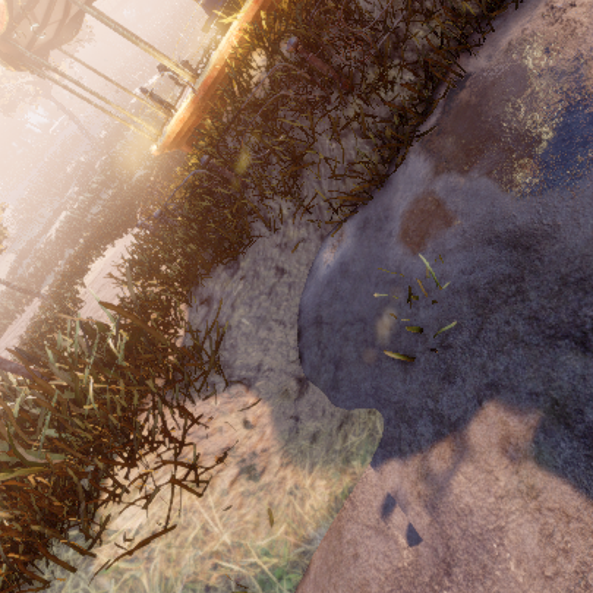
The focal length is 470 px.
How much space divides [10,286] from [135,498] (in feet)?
63.5

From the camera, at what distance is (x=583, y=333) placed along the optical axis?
92.8 inches

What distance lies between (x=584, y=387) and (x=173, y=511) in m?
3.09

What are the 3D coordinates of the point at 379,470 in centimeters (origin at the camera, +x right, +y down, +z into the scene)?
(54, 108, 316)

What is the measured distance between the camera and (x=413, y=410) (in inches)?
123

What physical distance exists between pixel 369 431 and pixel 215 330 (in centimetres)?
271

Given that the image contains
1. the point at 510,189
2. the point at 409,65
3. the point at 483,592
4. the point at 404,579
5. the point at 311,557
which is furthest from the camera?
the point at 409,65

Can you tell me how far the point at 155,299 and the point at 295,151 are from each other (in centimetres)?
326

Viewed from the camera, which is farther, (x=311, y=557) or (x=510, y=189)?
(x=311, y=557)

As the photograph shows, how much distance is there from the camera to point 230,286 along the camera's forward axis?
6004 mm

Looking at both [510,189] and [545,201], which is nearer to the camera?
[545,201]

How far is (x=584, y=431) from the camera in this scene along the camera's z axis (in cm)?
219

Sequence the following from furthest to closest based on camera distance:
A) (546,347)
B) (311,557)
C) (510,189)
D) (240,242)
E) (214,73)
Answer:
(214,73), (240,242), (311,557), (510,189), (546,347)

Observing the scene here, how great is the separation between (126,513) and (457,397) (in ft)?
9.40

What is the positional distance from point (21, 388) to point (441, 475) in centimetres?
733

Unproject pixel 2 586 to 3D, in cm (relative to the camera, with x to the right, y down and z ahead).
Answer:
(-233, 225, 414)

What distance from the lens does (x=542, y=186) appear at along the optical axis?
292 cm

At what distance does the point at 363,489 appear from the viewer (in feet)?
10.6

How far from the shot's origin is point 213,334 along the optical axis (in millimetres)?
5568

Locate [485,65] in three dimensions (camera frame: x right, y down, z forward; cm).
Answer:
(174, -213, 402)

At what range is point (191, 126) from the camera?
9218 mm

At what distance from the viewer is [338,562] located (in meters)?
3.15

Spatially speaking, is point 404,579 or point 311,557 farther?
point 311,557
